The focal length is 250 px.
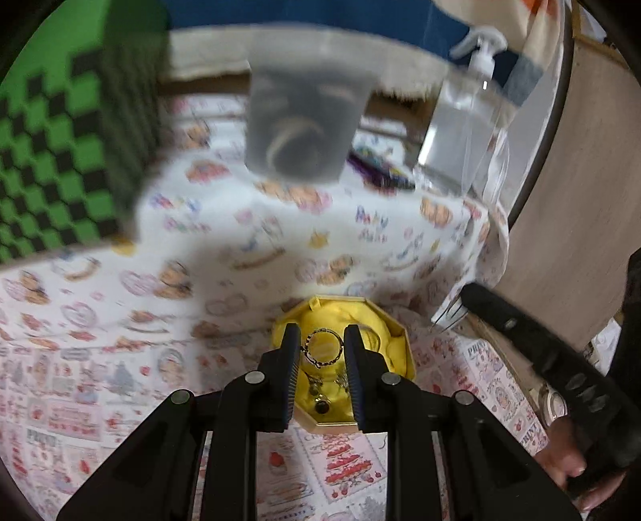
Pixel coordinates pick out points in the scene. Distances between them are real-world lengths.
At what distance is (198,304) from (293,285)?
0.079 m

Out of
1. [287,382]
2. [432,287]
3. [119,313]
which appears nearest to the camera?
[287,382]

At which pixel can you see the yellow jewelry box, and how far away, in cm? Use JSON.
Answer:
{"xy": [397, 341], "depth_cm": 20.2}

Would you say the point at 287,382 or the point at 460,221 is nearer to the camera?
the point at 287,382

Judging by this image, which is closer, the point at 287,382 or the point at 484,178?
the point at 287,382

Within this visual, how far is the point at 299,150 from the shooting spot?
0.470 ft

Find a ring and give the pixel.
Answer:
(323, 348)

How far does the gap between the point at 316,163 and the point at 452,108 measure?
6.77 inches

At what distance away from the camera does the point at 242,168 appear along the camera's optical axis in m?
0.157

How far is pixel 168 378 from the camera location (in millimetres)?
169

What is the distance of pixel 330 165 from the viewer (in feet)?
0.525

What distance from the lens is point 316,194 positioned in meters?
0.155

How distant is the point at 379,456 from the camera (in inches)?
6.14

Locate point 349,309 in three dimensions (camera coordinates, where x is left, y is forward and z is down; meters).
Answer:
(-0.027, 0.217, 0.038)

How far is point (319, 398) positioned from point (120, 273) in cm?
17.3

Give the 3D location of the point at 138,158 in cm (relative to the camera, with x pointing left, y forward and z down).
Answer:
(11.1, 11.1, -6.8)

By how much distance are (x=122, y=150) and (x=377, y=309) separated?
0.230m

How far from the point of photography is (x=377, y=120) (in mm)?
238

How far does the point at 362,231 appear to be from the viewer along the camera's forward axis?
6.90 inches
